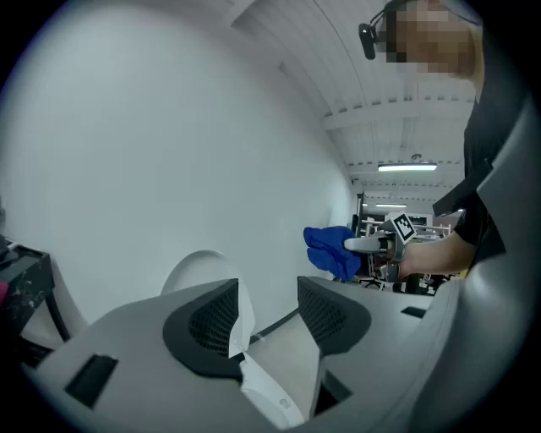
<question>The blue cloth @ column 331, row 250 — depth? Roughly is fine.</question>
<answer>241 millimeters</answer>
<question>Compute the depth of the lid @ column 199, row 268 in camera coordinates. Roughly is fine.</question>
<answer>432 millimeters</answer>
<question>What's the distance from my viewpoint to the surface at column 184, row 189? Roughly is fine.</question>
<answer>460 millimeters</answer>
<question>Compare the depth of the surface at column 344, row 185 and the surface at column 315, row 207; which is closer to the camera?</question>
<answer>the surface at column 315, row 207</answer>
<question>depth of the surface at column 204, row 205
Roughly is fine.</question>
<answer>534 millimeters</answer>
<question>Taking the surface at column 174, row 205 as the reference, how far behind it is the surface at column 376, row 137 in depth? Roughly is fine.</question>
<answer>1164 millimeters</answer>
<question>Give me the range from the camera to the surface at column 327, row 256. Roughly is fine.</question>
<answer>247 millimeters</answer>
